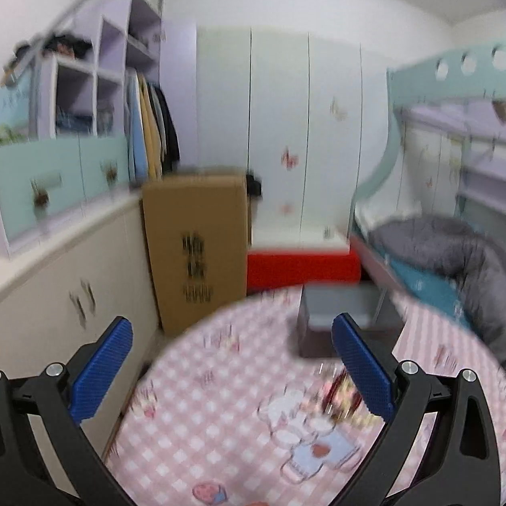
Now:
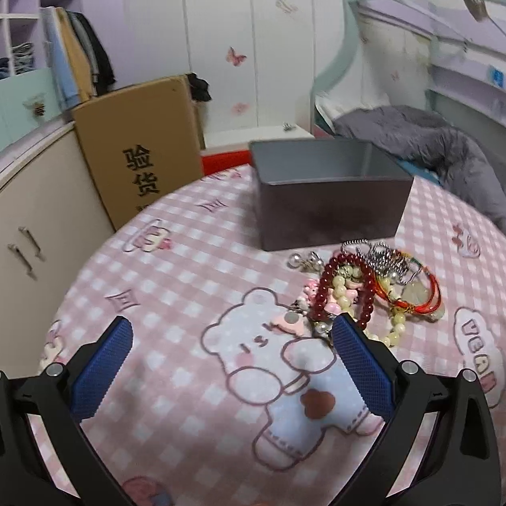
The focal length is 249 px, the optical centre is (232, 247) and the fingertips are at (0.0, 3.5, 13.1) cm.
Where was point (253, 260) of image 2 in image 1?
[293, 366]
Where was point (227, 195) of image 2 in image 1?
[280, 316]
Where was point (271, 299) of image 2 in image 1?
[301, 394]
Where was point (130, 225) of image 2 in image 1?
[207, 325]
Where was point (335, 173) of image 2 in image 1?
[357, 311]
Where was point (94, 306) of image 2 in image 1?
[182, 378]
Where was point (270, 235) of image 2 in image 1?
[306, 349]
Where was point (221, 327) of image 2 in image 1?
[270, 405]
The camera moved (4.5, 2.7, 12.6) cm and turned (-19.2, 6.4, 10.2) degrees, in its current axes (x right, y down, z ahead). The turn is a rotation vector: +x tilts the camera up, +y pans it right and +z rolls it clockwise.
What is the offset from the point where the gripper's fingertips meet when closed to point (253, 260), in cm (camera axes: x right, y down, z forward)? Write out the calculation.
Match in image 1: (293, 366)
Lens distortion: too large to triangulate
Estimated depth ≈ 21.2 cm
Right of the camera = (x - centre x) · depth / focal length = (253 - 232) · 21.2 / 249 = 1.8 cm
Down from the camera = (y - centre y) · depth / focal length = (260 - 247) · 21.2 / 249 = 1.1 cm
From the fingertips = (right, down, depth) - fingertips = (1.8, 1.1, 21.2) - (0.0, 3.5, 13.1) = (1.8, -2.4, 8.1) cm
Would the fingertips close on that exact spot? no
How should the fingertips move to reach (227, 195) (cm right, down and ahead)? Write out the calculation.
Match in image 1: (280, 316)
Lens distortion: too large to triangulate
Estimated depth ≈ 28.8 cm
Right of the camera = (x - centre x) · depth / focal length = (227 - 232) · 28.8 / 249 = -0.6 cm
Down from the camera = (y - centre y) · depth / focal length = (195 - 247) · 28.8 / 249 = -6.0 cm
From the fingertips = (right, down, depth) - fingertips = (-0.6, -6.0, 28.8) - (0.0, 3.5, 13.1) = (-0.6, -9.5, 15.7) cm
Would the fingertips close on that exact spot? no
